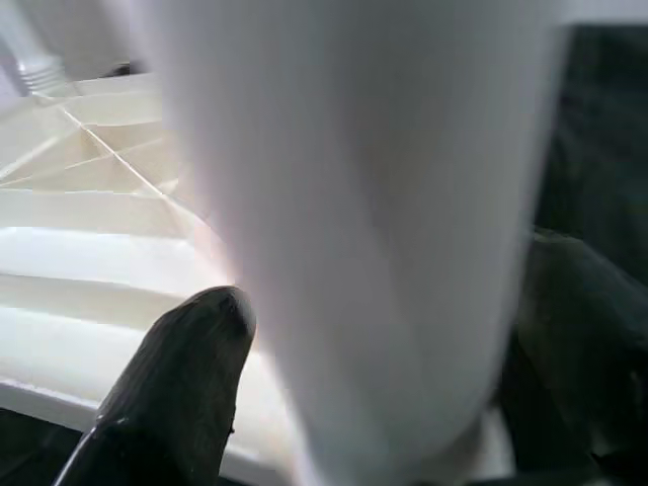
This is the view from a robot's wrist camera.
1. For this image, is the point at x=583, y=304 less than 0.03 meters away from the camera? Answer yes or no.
No.
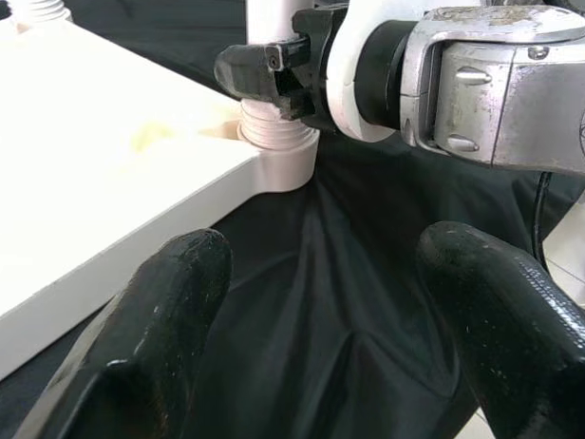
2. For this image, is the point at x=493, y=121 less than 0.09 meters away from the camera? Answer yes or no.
No.
